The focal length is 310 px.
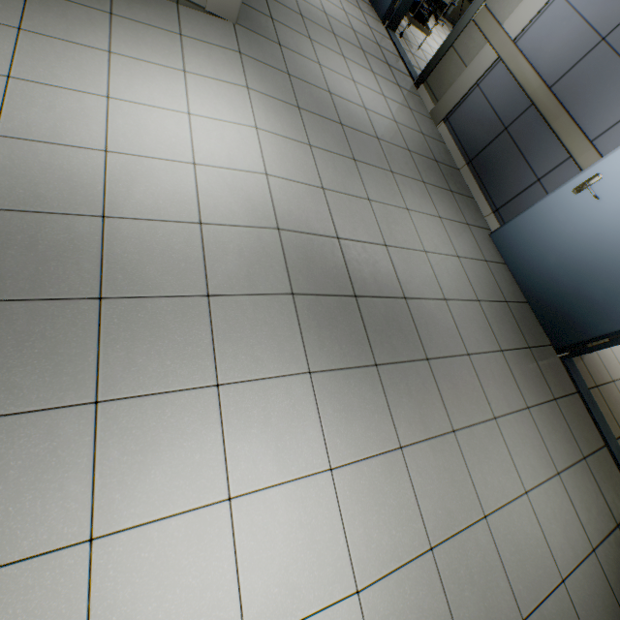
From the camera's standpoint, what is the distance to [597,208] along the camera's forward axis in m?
2.84

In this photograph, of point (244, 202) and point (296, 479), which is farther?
point (244, 202)

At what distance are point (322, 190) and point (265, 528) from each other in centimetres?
229

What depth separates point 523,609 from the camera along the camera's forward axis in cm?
175

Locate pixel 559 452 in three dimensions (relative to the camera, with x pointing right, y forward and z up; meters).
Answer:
(2.04, 2.54, -1.17)

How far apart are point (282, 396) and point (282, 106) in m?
2.58

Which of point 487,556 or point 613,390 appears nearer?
point 487,556

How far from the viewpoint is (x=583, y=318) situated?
298 centimetres

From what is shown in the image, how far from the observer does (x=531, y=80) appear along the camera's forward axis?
3.44 m

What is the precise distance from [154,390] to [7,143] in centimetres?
159

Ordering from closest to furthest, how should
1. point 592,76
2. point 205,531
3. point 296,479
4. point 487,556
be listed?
point 205,531, point 296,479, point 487,556, point 592,76

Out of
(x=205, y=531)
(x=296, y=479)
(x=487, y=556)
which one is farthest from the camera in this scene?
(x=487, y=556)

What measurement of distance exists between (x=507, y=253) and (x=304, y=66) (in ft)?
9.97

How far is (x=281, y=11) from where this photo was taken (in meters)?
3.69

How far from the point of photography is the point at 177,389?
1.47 metres

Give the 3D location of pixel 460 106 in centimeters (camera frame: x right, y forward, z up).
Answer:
(205, 421, 277)

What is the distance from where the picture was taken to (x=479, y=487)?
197 cm

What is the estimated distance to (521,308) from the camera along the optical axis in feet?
10.9

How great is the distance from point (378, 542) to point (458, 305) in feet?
6.49

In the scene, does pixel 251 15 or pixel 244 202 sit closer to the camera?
pixel 244 202

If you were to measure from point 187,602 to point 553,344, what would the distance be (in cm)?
368

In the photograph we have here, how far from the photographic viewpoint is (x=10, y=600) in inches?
40.1

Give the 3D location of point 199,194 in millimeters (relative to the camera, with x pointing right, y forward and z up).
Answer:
(-715, 1999, 747)
